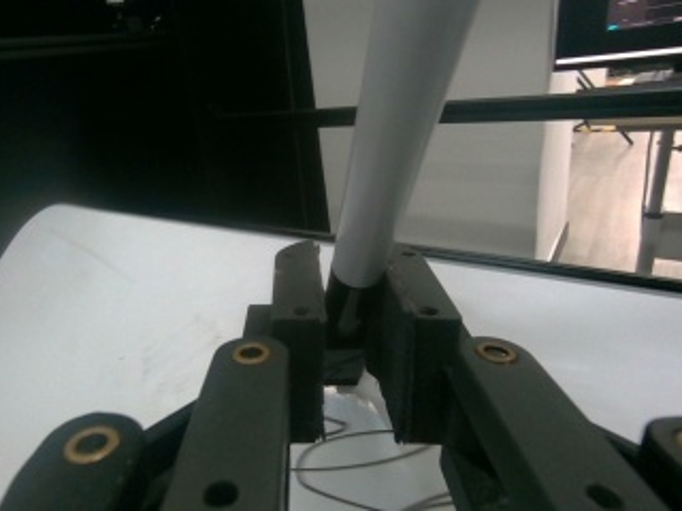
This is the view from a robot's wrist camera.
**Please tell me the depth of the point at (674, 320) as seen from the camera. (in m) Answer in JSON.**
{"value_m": 0.098}

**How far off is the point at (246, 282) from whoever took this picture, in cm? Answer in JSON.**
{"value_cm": 15.1}

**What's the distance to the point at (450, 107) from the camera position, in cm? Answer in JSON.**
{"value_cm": 87.3}

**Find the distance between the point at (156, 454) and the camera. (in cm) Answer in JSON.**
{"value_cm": 6.0}

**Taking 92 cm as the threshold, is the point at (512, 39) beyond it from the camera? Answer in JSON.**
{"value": true}

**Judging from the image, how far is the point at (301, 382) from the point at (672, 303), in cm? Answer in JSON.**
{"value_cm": 7.8}

